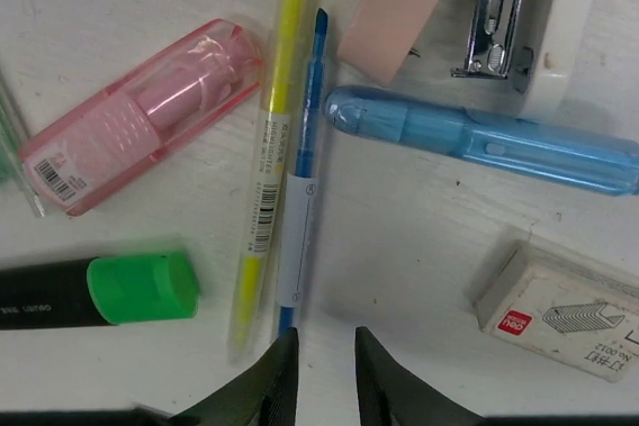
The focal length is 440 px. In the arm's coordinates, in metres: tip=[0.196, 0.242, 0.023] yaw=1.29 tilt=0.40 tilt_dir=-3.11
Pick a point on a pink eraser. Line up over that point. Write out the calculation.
Pink eraser: pixel (385, 24)
Where the gripper would land: (333, 299)
Gap right in the picture: about 0.014 m
Gap up in the picture: about 0.088 m
Picture right, in the arm's axes = (cos(yaw), sin(yaw)) = (cos(1.29), sin(1.29)) = (0.277, 0.961)
Picture up, in the arm's axes = (-sin(yaw), cos(yaw)) = (-0.961, 0.277)
Move = gap right * picture right + gap up * picture up = 0.014 * (0.277, 0.961) + 0.088 * (-0.961, 0.277) = (-0.081, 0.038) m
Goal = tip + move = (0.196, 0.242) + (-0.081, 0.038) = (0.115, 0.280) m
Distance to move = sqrt((-0.081)^2 + 0.038^2) = 0.089 m
Lined up already (within 0.02 m)? 0.089 >= 0.02, so no
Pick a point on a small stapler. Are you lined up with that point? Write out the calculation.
Small stapler: pixel (513, 42)
Where the gripper would land: (333, 299)
Gap right in the picture: about 0.044 m
Gap up in the picture: about 0.086 m
Picture right, in the arm's axes = (cos(yaw), sin(yaw)) = (cos(1.29), sin(1.29)) = (0.277, 0.961)
Picture up, in the arm's axes = (-sin(yaw), cos(yaw)) = (-0.961, 0.277)
Move = gap right * picture right + gap up * picture up = 0.044 * (0.277, 0.961) + 0.086 * (-0.961, 0.277) = (-0.070, 0.066) m
Goal = tip + move = (0.196, 0.242) + (-0.070, 0.066) = (0.126, 0.308) m
Distance to move = sqrt((-0.070)^2 + 0.066^2) = 0.096 m
Lined up (within 0.02 m)? 0.096 >= 0.02, so no
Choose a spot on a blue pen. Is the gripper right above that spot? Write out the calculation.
Blue pen: pixel (305, 165)
Where the gripper would land: (333, 299)
Gap right in the picture: about -0.008 m
Gap up in the picture: about 0.051 m
Picture right, in the arm's axes = (cos(yaw), sin(yaw)) = (cos(1.29), sin(1.29)) = (0.277, 0.961)
Picture up, in the arm's axes = (-sin(yaw), cos(yaw)) = (-0.961, 0.277)
Move = gap right * picture right + gap up * picture up = -0.008 * (0.277, 0.961) + 0.051 * (-0.961, 0.277) = (-0.051, 0.006) m
Goal = tip + move = (0.196, 0.242) + (-0.051, 0.006) = (0.145, 0.248) m
Distance to move = sqrt((-0.051)^2 + 0.006^2) = 0.051 m
Lined up (within 0.02 m)? 0.051 >= 0.02, so no
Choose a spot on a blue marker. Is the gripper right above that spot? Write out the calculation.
Blue marker: pixel (486, 138)
Where the gripper would land: (333, 299)
Gap right in the picture: about 0.041 m
Gap up in the picture: about 0.064 m
Picture right, in the arm's axes = (cos(yaw), sin(yaw)) = (cos(1.29), sin(1.29)) = (0.277, 0.961)
Picture up, in the arm's axes = (-sin(yaw), cos(yaw)) = (-0.961, 0.277)
Move = gap right * picture right + gap up * picture up = 0.041 * (0.277, 0.961) + 0.064 * (-0.961, 0.277) = (-0.050, 0.057) m
Goal = tip + move = (0.196, 0.242) + (-0.050, 0.057) = (0.146, 0.299) m
Distance to move = sqrt((-0.050)^2 + 0.057^2) = 0.076 m
Lined up (within 0.02 m)? 0.076 >= 0.02, so no
